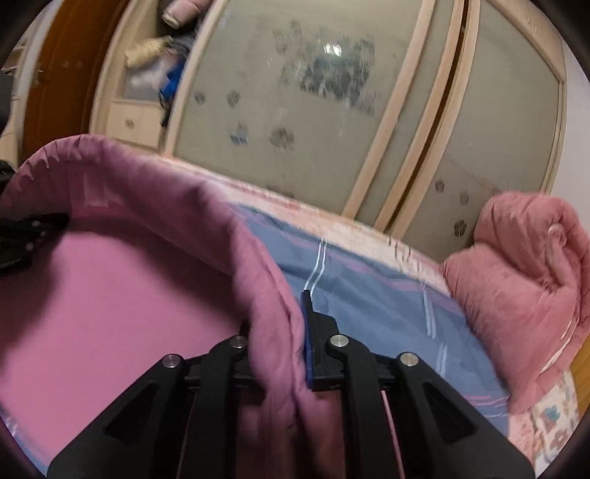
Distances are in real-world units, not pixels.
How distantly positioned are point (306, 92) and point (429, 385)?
0.830 meters

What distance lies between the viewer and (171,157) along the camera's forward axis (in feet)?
2.610

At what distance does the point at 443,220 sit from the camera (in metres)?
0.800

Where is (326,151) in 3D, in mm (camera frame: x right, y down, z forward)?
(123, -316, 755)

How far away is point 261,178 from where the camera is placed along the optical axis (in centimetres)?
83.0

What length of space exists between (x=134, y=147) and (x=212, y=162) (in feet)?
1.607

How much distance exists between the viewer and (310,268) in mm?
444

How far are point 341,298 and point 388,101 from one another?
68.6 cm

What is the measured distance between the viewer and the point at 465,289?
536 mm

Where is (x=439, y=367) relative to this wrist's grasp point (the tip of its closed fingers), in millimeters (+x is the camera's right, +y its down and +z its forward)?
(278, 203, 181)

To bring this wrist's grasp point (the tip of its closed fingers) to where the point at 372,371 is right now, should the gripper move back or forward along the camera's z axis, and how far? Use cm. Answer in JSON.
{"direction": "back", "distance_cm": 7.0}

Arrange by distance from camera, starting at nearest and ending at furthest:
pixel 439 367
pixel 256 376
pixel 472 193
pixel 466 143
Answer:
pixel 256 376 < pixel 439 367 < pixel 466 143 < pixel 472 193

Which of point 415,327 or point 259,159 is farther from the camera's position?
point 259,159

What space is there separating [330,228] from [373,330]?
0.385 metres

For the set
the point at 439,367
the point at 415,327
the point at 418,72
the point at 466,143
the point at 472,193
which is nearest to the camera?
the point at 439,367

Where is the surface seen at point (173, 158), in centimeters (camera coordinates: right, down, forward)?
(-48.1, -33.7, 79.3)

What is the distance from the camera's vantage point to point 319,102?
67.6 centimetres

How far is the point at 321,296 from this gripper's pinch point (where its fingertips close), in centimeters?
27.0

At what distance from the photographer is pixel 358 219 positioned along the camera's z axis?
2.883 ft

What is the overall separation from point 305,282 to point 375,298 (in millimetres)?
162

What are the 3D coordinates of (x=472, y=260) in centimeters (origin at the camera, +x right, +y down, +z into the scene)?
(59.6, 6.5, 57.3)

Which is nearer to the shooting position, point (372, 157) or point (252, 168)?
point (372, 157)

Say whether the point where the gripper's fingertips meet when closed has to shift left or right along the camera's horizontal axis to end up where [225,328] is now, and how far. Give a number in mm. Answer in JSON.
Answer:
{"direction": "left", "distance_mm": 40}

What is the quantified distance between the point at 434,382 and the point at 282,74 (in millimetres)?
865

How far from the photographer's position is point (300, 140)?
0.749 metres

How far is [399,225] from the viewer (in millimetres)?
837

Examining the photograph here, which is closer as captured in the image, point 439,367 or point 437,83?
point 439,367
